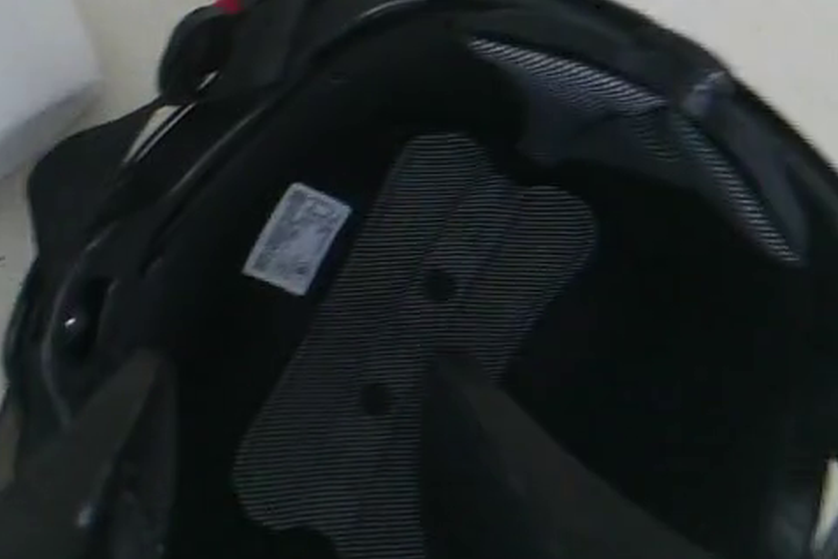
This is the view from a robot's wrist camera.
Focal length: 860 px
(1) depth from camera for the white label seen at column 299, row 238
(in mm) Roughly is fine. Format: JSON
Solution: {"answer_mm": 322}
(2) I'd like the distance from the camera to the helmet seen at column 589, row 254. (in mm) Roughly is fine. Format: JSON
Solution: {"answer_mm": 304}
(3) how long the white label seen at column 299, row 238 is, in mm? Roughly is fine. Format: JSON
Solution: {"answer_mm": 38}
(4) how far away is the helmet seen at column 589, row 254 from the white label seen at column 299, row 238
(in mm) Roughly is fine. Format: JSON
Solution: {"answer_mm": 103}
